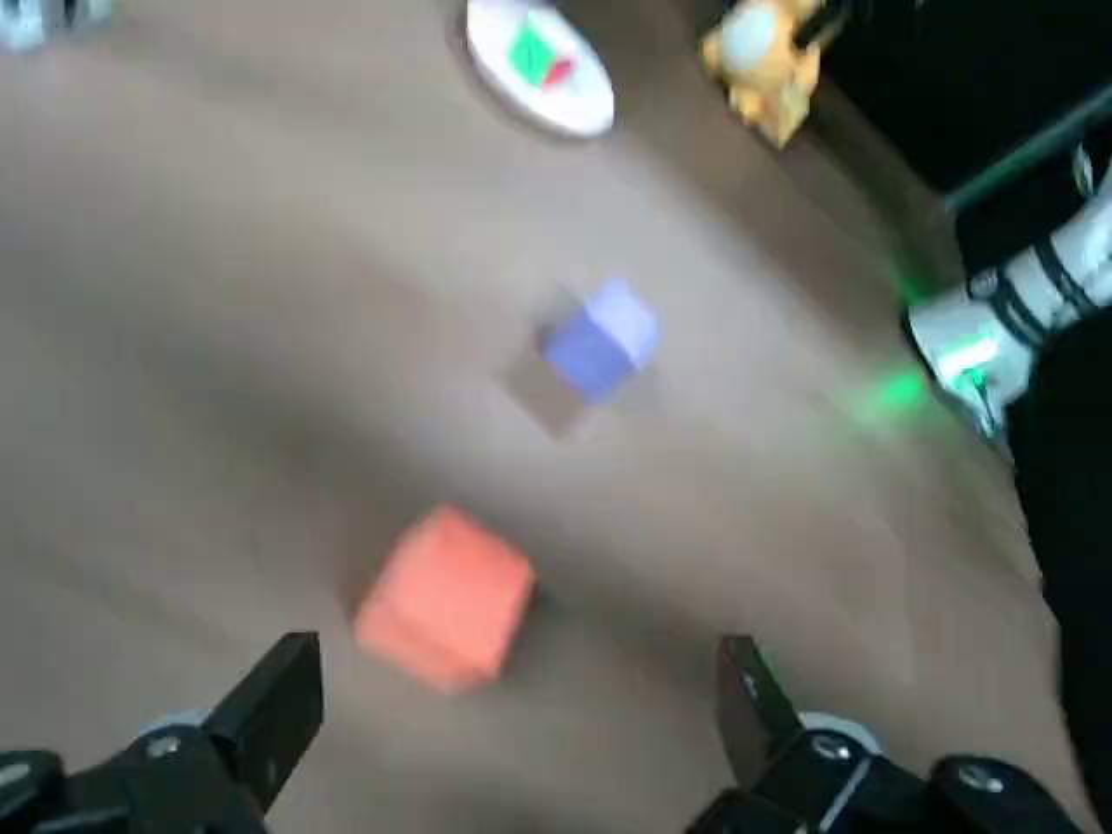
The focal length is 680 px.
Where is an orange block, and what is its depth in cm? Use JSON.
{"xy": [445, 596], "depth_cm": 33.8}
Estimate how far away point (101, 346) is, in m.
0.351
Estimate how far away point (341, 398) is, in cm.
41.9
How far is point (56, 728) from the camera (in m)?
0.274
